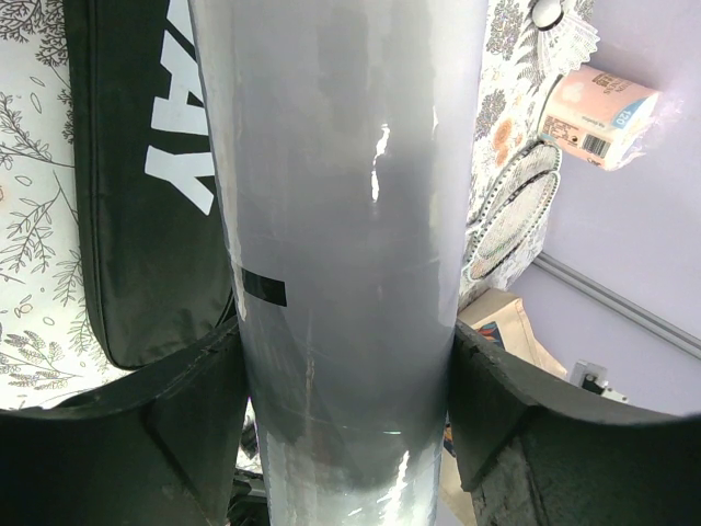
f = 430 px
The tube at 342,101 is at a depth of 7 cm.
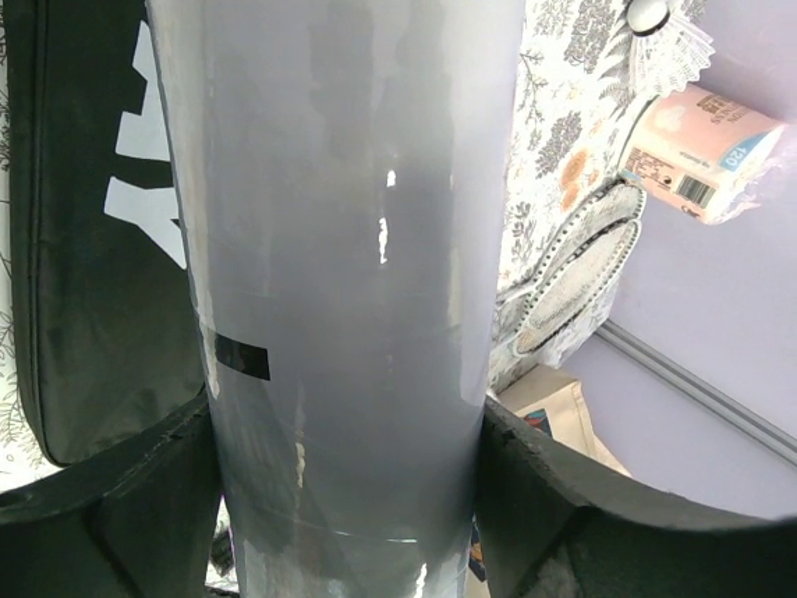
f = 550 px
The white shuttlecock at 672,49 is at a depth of 43 cm.
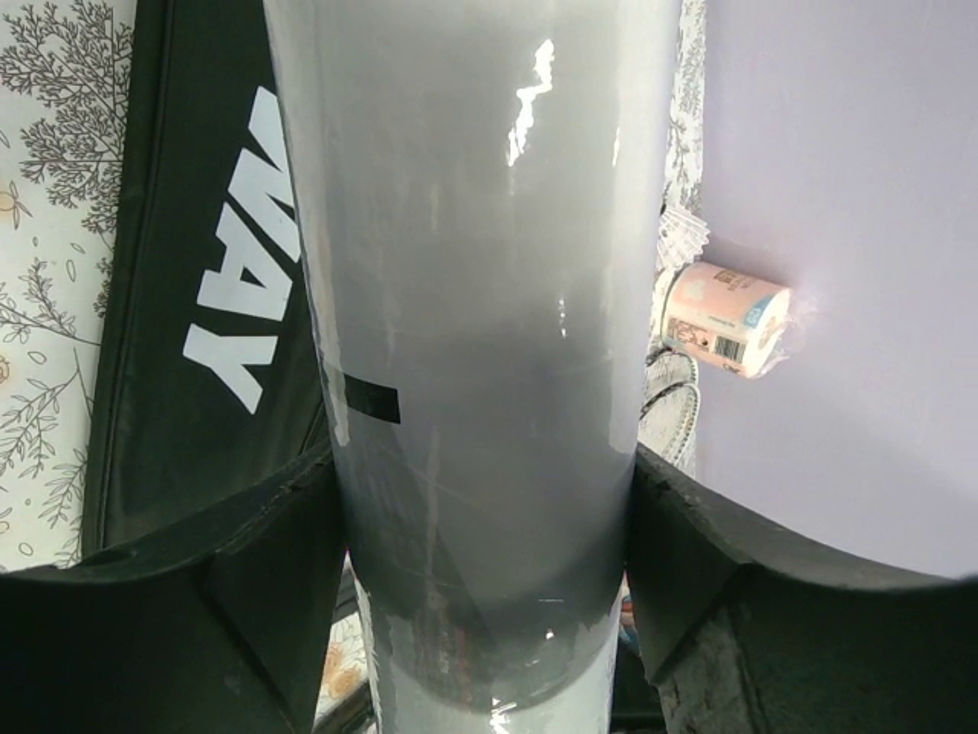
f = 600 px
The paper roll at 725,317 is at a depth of 64 cm.
